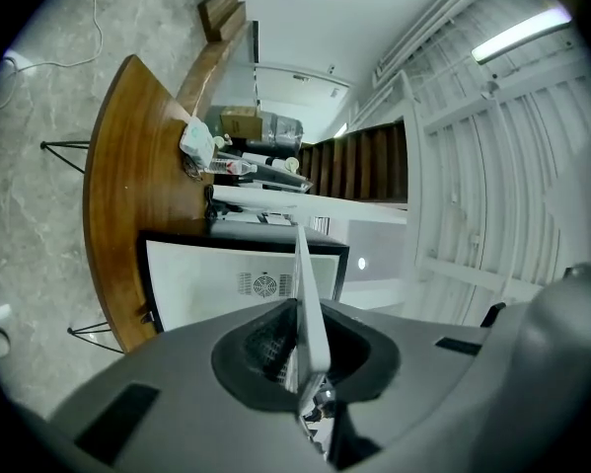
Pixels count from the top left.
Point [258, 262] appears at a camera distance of 0.49 meters.
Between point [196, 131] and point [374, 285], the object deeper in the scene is point [374, 285].
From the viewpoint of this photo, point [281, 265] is 0.51 meters away.
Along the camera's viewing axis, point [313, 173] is 2.93 meters out.
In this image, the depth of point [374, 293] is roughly 1.37 meters.
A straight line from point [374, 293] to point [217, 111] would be 2.62 meters long.
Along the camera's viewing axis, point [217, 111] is 1.26 meters out.
